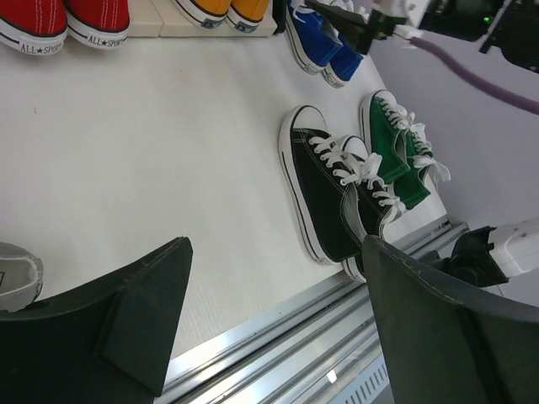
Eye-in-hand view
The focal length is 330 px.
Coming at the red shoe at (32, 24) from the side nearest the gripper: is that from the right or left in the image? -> right
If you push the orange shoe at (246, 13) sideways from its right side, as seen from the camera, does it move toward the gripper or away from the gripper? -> away from the gripper
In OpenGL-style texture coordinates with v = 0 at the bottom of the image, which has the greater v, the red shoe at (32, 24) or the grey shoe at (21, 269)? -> the red shoe
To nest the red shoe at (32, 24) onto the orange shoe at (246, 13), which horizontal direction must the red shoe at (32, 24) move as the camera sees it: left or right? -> right
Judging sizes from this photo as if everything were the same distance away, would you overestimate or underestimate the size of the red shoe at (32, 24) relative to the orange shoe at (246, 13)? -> overestimate
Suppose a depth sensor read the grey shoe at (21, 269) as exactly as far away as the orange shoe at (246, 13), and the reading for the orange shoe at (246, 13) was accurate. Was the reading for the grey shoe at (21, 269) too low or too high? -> too high
